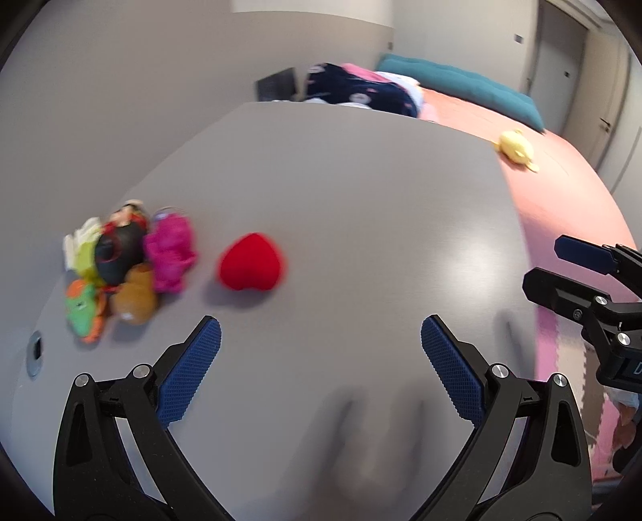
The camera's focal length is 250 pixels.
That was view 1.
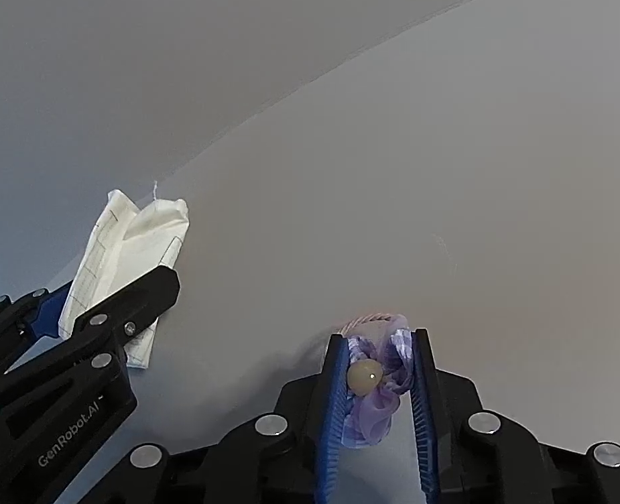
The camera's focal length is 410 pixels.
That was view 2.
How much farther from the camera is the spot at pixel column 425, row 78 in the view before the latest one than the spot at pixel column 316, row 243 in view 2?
44.9 in
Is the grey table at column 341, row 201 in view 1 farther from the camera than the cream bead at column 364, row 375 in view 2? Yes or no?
yes
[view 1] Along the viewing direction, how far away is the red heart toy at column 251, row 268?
6.2 in
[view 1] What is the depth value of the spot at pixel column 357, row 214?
8.5 in
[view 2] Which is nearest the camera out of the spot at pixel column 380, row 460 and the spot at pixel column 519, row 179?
the spot at pixel column 380, row 460
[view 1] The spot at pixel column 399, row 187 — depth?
9.4 in
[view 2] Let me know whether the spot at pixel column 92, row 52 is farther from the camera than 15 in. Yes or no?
no
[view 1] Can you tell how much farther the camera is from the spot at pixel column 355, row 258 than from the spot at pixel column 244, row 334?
1.4 in
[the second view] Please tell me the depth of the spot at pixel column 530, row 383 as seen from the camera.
4.7 in
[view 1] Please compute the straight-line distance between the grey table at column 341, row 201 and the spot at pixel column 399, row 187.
2.6 in
